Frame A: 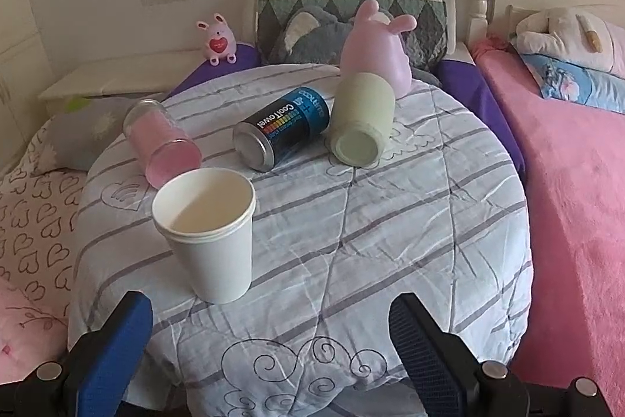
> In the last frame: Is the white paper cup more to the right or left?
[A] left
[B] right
A
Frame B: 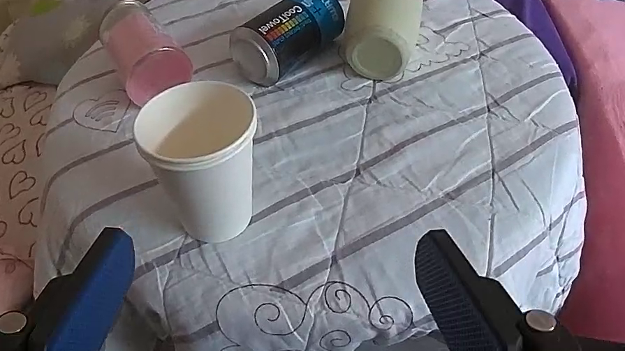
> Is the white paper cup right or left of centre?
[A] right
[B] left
B
